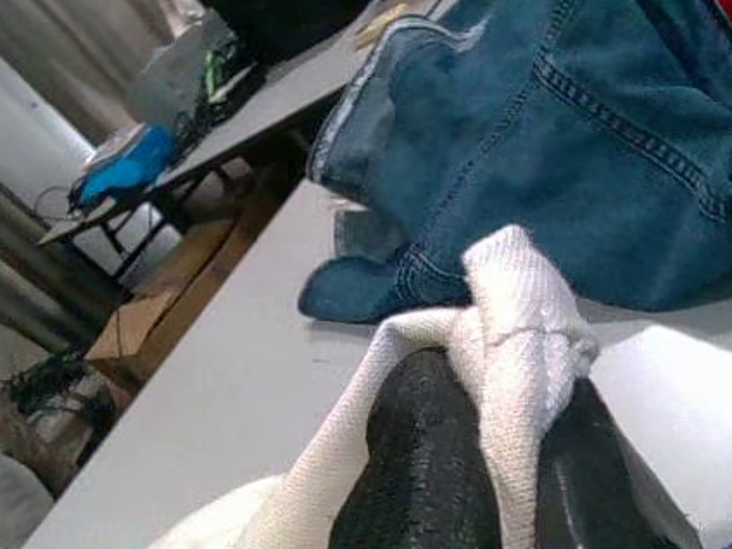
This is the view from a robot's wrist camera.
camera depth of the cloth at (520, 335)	73 millimetres
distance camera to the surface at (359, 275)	518 millimetres
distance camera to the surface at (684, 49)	345 millimetres
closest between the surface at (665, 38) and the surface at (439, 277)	The surface at (665, 38)
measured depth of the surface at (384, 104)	525 millimetres
